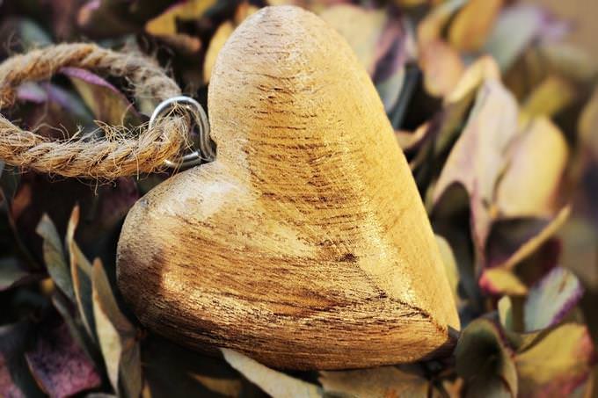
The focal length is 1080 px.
The depth gap between the metal eye screw seen at (199, 121) and the farther yellow leaf seen at (534, 171) is 5 cm.
In this image, the depth of the wooden heart seen at (292, 217) is roughly 16 cm.
Measured from the camera, the farther of the spot at (252, 107) and the purple-tinged leaf seen at (481, 155) is the purple-tinged leaf seen at (481, 155).
A string stretched from the spot at (377, 196) to the purple-tinged leaf seen at (481, 155) would measure 4 cm.
The spot at (377, 196) sits 16 cm from the camera.
